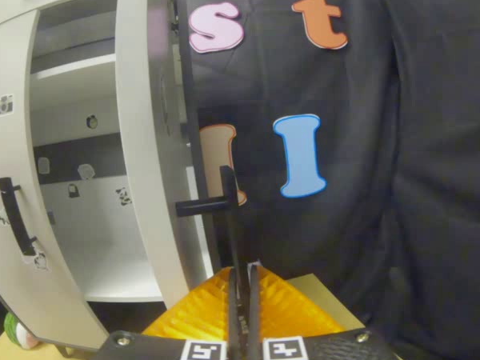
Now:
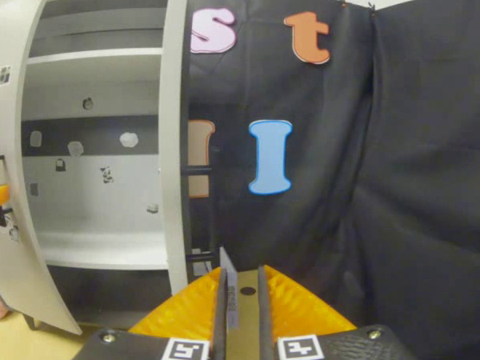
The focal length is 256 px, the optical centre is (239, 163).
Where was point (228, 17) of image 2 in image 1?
[231, 10]
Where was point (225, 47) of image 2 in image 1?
[233, 43]
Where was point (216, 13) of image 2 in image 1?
[218, 8]
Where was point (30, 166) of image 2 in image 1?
[46, 193]
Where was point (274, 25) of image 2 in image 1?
[282, 13]
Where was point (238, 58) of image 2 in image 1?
[249, 53]
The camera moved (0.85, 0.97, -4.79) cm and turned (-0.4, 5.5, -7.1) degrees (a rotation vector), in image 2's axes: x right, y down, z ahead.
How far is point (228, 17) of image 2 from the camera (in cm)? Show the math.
In image 1: (231, 10)
Lens distortion: too large to triangulate
Depth by eye ≈ 39.4 cm
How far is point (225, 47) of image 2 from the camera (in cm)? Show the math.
In image 1: (233, 43)
Lens distortion: too large to triangulate
Depth by eye ≈ 41.2 cm
